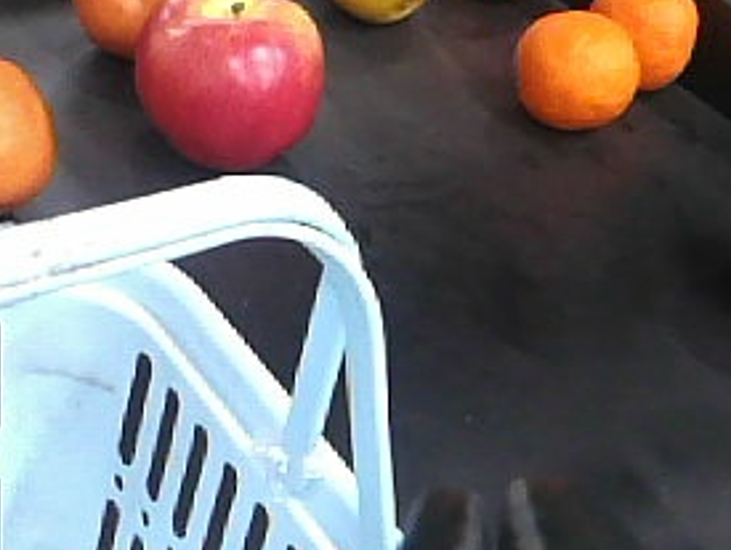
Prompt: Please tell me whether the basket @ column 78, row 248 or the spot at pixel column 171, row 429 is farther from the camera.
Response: spot at pixel column 171, row 429

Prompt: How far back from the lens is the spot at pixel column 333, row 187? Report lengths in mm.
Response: 701

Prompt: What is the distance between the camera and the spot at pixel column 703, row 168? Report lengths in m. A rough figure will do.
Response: 0.79

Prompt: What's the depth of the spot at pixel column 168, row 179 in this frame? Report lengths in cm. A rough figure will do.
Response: 68

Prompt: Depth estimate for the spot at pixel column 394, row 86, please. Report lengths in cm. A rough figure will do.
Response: 80

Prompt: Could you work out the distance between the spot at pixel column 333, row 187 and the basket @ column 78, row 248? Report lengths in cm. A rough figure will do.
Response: 45

